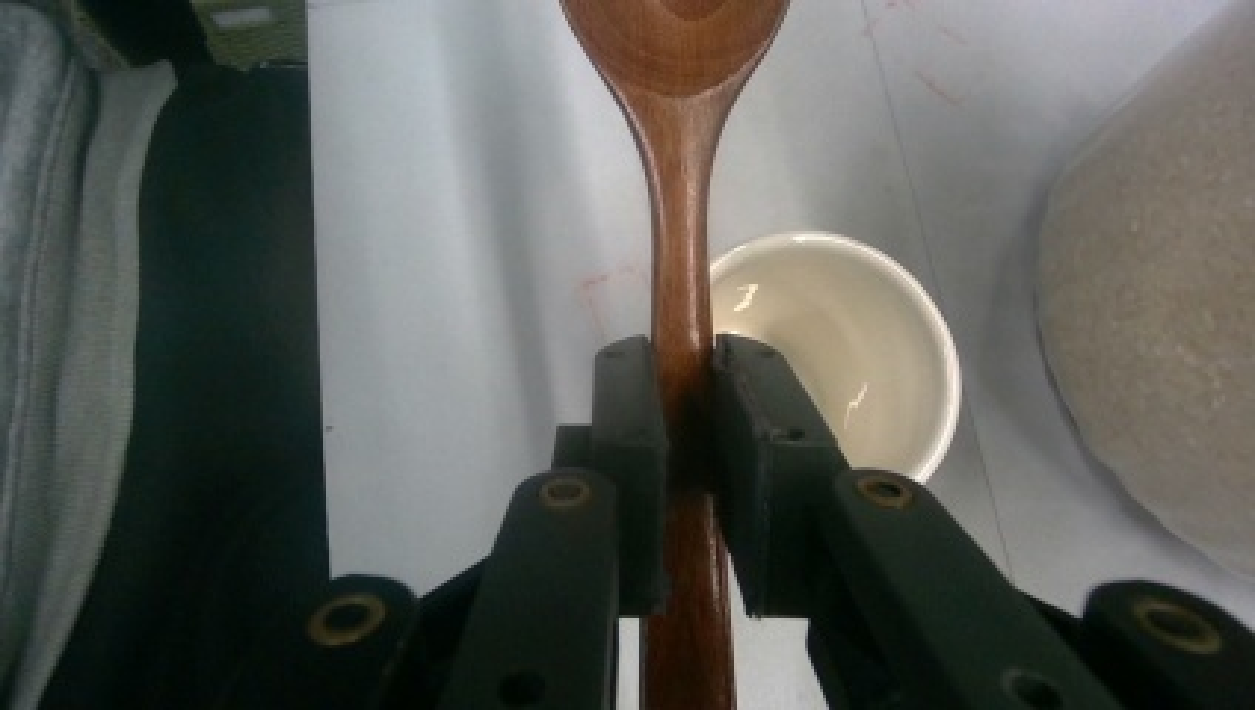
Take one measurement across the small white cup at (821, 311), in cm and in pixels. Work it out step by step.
True size ≈ 5.8 cm
Opposite edges: (749, 242), (952, 437)
Apparent size = √((952 − 749)² + (437 − 242)²) = 281 px
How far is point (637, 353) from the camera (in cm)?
9.5
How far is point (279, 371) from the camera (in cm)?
27.2
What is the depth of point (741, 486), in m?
0.08
